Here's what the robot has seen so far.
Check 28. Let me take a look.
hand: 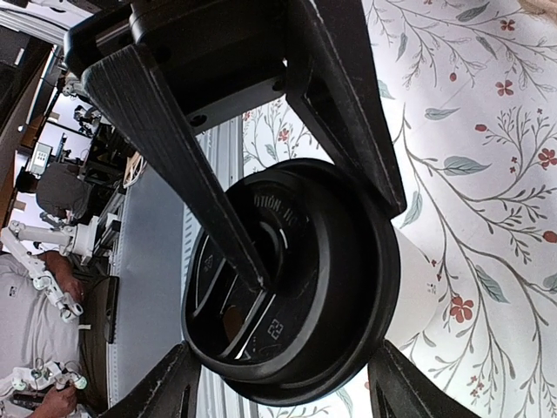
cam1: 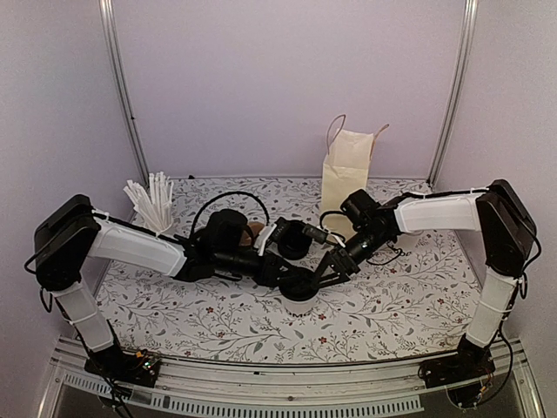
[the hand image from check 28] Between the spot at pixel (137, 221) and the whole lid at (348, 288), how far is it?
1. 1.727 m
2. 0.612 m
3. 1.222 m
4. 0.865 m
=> 2
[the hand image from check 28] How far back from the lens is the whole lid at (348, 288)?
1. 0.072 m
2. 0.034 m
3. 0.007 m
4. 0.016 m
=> 1
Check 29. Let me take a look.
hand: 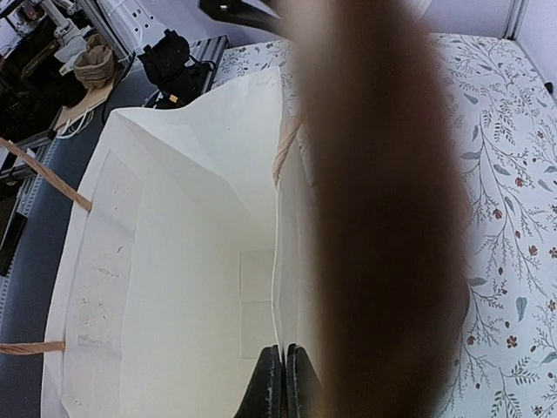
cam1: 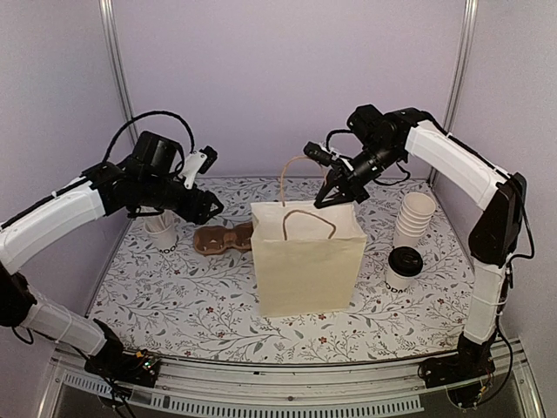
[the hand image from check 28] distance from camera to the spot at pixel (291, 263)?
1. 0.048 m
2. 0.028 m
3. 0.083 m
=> 3
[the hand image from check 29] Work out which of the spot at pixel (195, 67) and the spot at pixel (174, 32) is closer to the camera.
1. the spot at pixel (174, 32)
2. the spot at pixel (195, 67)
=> 1
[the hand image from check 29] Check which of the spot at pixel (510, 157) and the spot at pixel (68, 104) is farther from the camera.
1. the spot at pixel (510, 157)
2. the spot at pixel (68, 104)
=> 2
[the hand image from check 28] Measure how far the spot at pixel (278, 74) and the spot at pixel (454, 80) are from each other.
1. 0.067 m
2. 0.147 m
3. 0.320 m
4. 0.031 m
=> 2
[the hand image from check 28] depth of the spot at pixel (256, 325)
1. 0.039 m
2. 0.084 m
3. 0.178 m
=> 2
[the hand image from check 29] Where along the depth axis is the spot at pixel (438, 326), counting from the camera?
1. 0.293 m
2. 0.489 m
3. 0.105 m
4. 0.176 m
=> 1
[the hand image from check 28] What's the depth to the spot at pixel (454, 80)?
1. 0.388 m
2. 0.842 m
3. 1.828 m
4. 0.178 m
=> 4
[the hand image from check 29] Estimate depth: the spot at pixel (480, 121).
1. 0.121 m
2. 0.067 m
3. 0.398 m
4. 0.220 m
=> 3
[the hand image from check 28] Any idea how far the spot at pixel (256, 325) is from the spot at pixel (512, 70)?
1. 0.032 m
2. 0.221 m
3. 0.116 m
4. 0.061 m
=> 2
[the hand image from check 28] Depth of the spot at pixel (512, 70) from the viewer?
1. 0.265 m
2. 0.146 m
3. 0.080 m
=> 2
